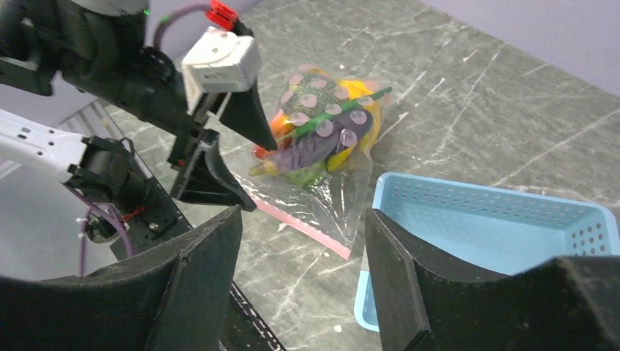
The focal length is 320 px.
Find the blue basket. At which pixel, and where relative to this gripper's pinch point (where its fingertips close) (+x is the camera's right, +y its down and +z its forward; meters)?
(475, 212), offset (0.251, 0.040, 0.335)

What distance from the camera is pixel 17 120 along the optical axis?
0.406 metres

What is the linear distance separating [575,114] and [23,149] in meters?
0.854

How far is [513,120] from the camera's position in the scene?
568 mm

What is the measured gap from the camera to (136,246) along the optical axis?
52.7 centimetres

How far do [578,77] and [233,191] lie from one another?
0.674 m

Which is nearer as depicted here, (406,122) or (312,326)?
(312,326)

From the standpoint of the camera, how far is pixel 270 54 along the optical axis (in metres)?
0.722

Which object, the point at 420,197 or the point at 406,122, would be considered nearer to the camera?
the point at 420,197

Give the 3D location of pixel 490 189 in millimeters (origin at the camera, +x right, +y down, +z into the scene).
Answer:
(237, 21, 427)

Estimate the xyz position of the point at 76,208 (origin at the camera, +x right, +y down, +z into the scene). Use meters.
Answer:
(-0.450, 0.064, 0.590)

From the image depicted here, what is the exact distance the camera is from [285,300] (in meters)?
0.474

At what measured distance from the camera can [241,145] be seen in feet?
2.017

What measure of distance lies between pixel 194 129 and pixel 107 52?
0.279 ft

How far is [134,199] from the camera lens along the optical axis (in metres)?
0.541

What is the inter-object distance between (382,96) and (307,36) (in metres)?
0.293

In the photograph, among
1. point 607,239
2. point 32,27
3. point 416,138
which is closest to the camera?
point 32,27

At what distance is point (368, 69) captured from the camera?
2.180 feet
